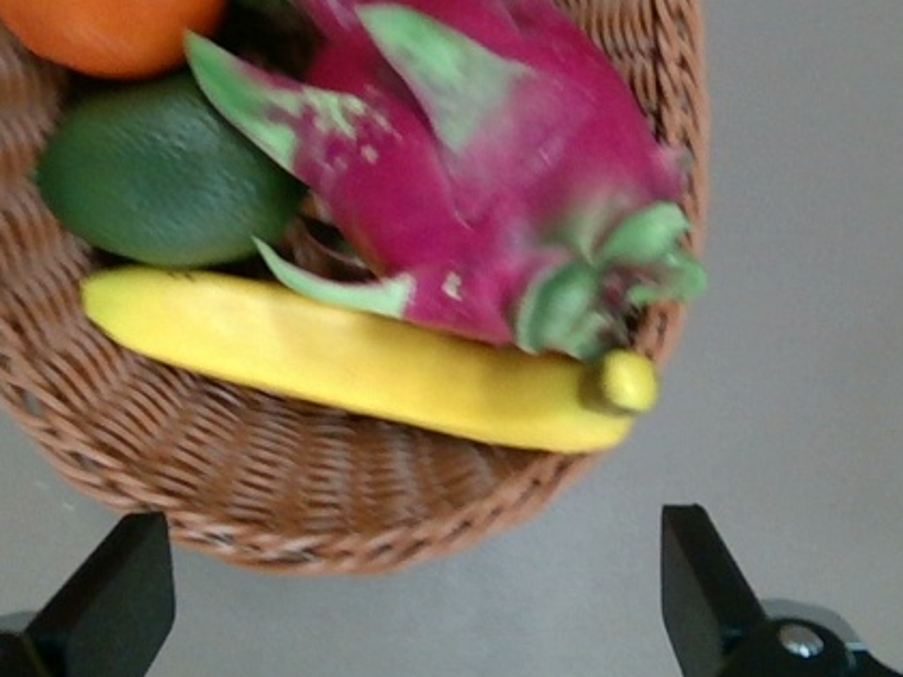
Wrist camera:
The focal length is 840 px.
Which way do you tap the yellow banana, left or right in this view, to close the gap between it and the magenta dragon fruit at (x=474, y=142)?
right
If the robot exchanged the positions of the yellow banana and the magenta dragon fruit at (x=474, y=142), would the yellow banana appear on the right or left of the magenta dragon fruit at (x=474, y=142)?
right
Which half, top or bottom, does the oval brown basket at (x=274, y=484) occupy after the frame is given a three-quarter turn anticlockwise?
top
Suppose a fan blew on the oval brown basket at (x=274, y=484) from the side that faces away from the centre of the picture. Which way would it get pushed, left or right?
right
